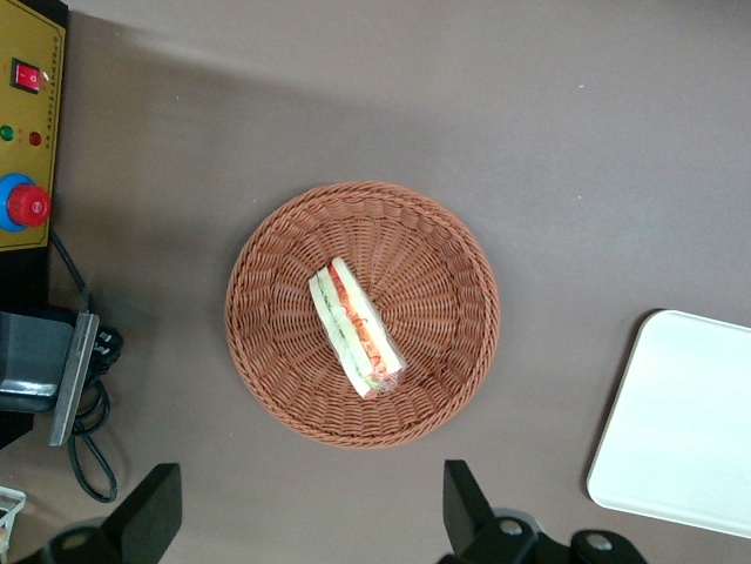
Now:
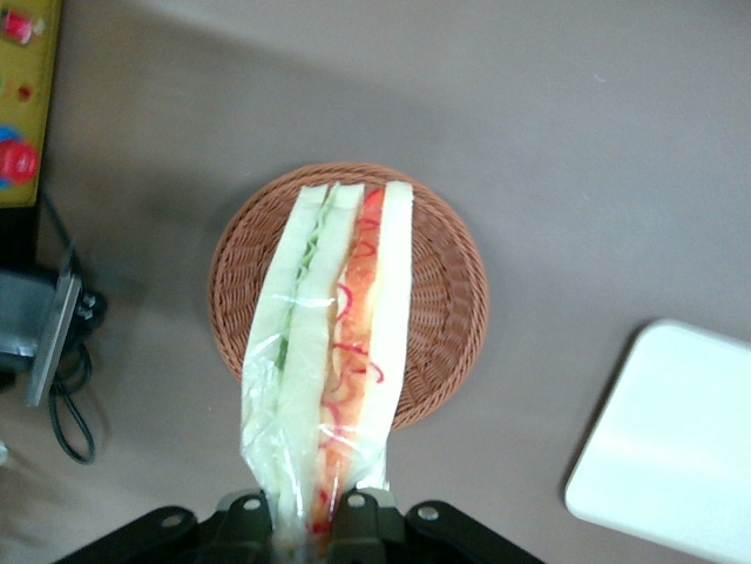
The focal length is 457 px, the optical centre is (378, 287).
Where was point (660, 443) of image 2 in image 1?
[672, 427]
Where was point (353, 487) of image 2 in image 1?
moved
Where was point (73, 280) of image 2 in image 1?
[92, 316]
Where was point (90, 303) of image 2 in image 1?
[107, 338]
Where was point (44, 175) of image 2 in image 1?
[54, 216]
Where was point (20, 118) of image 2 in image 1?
[32, 161]
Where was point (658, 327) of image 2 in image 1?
[660, 316]
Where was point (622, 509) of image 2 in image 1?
[643, 496]
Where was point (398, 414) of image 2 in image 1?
[420, 421]
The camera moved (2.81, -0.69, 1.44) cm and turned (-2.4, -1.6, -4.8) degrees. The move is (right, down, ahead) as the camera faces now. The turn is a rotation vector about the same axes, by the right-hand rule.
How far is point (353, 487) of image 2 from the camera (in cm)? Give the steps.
In image 1: it moved, so can't triangulate
Estimated depth ≈ 12.3 cm
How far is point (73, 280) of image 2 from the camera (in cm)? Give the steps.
In image 1: (92, 316)
Lens distortion: small
Without the rotation = (92, 316) rotated by (2.4, 1.6, 4.8) degrees = (109, 273)
Shift in x = 109 - 73 = 36 px
Pixels from centre = 109 - 378 = -269 px
Depth = (focal length × move right - pixels from centre × move ahead) / shift = (457 × 2.81 - (-269) × 1.44) / 36 = (1284.17 - (-387.36)) / 36 = 1671.53 / 36 = 46.4 cm
